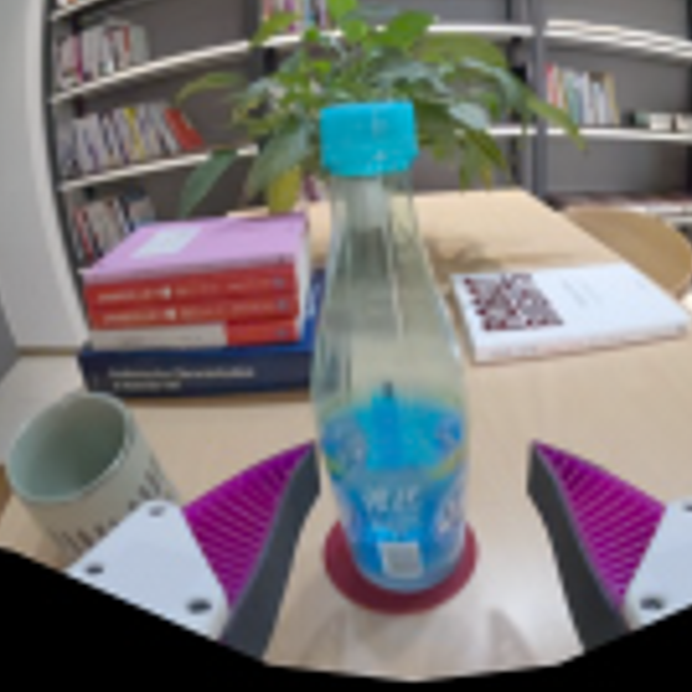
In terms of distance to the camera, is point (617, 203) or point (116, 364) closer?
point (116, 364)

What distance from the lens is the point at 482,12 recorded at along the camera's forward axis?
59.49 inches

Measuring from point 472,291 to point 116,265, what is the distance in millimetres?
369

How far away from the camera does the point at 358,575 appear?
0.770 feet

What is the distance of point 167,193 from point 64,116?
723 millimetres

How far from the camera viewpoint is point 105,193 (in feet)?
6.614

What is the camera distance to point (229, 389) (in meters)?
0.394

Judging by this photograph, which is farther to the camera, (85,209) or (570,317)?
(85,209)

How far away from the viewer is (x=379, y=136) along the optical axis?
12.0 centimetres

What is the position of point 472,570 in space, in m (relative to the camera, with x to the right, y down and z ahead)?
(0.065, 0.130, 0.226)

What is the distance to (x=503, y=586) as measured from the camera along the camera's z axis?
0.703ft

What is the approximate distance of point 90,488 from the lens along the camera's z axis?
18.7 cm

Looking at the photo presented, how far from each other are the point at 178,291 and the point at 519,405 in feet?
0.971

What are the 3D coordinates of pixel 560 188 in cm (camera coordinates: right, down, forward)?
(104.0, -75.4, 193.2)

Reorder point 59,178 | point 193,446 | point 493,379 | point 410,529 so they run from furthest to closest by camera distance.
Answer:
point 59,178, point 493,379, point 193,446, point 410,529

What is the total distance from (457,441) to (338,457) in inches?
1.82

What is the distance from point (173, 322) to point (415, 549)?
0.921ft

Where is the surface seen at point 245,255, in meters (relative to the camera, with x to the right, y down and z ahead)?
(-0.084, -0.072, 0.361)

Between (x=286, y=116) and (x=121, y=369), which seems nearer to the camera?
(x=121, y=369)

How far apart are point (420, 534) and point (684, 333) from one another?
14.82 inches

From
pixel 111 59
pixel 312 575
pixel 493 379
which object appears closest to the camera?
pixel 312 575

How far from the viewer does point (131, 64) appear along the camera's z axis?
1.540 metres

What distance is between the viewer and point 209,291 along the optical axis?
36.4 cm
